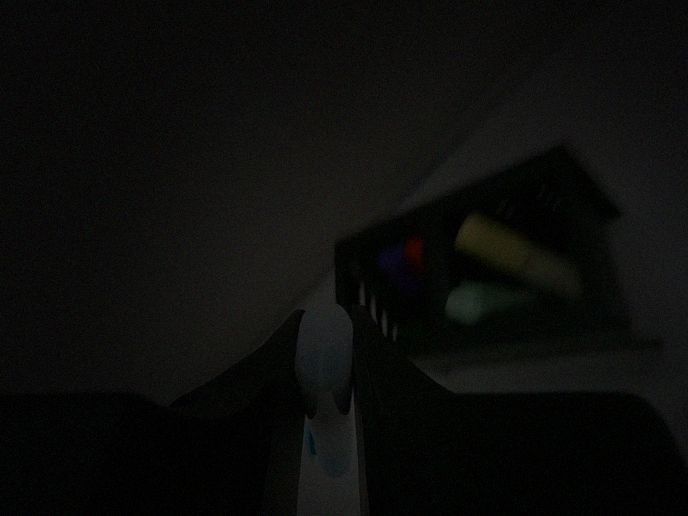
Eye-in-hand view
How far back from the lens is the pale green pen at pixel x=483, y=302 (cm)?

About 24.0 cm.

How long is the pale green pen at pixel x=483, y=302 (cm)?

About 4.9 cm.

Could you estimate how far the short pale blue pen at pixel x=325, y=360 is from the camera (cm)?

About 11.3 cm.

